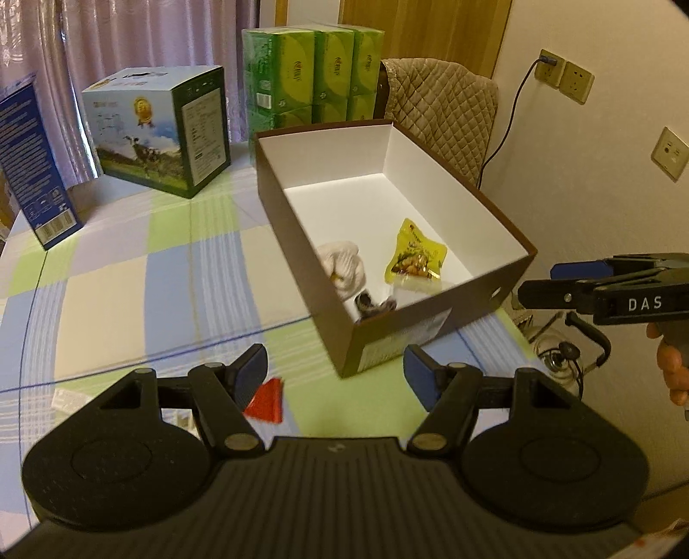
- camera depth of the surface at column 589, row 254: 67.0 centimetres.
- camera depth of the surface at column 522, row 190: 82.9 centimetres.
- the surface at column 458, row 21 depth (from camera): 57.8 centimetres.
- the surface at column 69, row 334 camera range: 31.1 centimetres.
